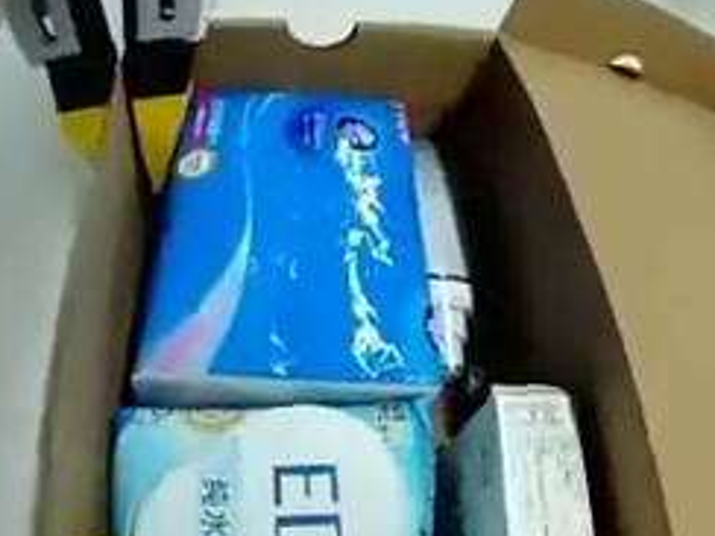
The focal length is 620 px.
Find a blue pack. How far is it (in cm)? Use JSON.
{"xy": [288, 288], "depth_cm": 20.0}
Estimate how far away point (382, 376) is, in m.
0.187
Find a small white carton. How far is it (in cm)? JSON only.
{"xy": [517, 464], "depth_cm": 16.3}
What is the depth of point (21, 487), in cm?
21.5
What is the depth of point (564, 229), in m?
0.193
